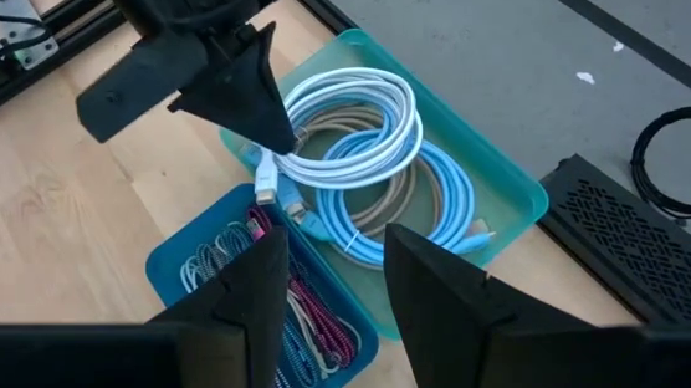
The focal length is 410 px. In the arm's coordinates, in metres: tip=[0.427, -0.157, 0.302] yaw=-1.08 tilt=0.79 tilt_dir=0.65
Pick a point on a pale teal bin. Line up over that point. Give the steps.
Pale teal bin: pixel (510, 194)
Spot straight below the gripper: (355, 315)
Error right in the picture ≈ 0.145 m
Error up in the picture ≈ 0.104 m
Picture right, in the arm's axes = (cos(yaw), sin(yaw)) = (cos(-1.08), sin(-1.08)) = (0.471, -0.882)
Picture up, in the arm's axes = (-sin(yaw), cos(yaw)) = (0.882, 0.471)
Move = error right × picture right + error up × picture up = 0.145 × (0.471, -0.882) + 0.104 × (0.882, 0.471) = (0.160, -0.079) m
New position = tip + move = (0.427, -0.157) + (0.160, -0.079) = (0.587, -0.236) m
Length of the move = √(0.160² + (-0.079)²) = 0.178 m
Lined up already (within 0.02 m)? 0.178 ≥ 0.02, so no
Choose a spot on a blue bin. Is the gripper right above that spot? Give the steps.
Blue bin: pixel (173, 251)
Spot straight below the gripper: (355, 315)
Error right in the picture ≈ -0.166 m
Error up in the picture ≈ 0.057 m
Picture right, in the arm's axes = (cos(yaw), sin(yaw)) = (cos(-1.08), sin(-1.08)) = (0.471, -0.882)
Picture up, in the arm's axes = (-sin(yaw), cos(yaw)) = (0.882, 0.471)
Move = error right × picture right + error up × picture up = -0.166 × (0.471, -0.882) + 0.057 × (0.882, 0.471) = (-0.028, 0.173) m
New position = tip + move = (0.427, -0.157) + (-0.028, 0.173) = (0.399, 0.016) m
Length of the move = √((-0.028)² + 0.173²) = 0.175 m
Lined up (within 0.02 m)? 0.175 ≥ 0.02, so no
